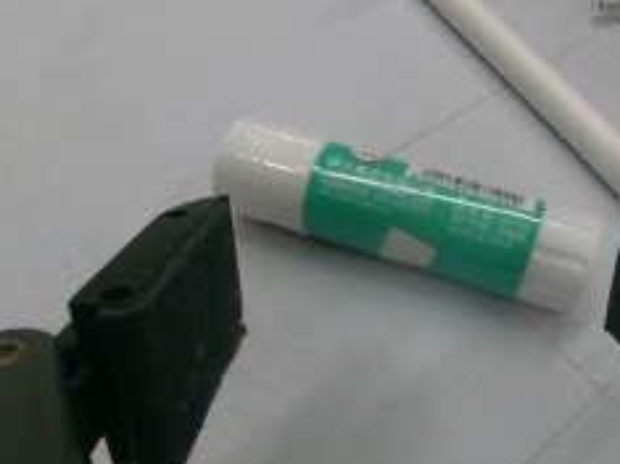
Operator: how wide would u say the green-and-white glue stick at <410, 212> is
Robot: 2.3 centimeters
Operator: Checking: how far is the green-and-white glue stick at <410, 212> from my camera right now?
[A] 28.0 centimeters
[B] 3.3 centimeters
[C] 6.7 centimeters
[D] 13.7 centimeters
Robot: [D]
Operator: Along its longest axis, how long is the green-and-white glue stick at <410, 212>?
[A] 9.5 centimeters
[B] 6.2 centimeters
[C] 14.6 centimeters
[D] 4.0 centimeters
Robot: [A]
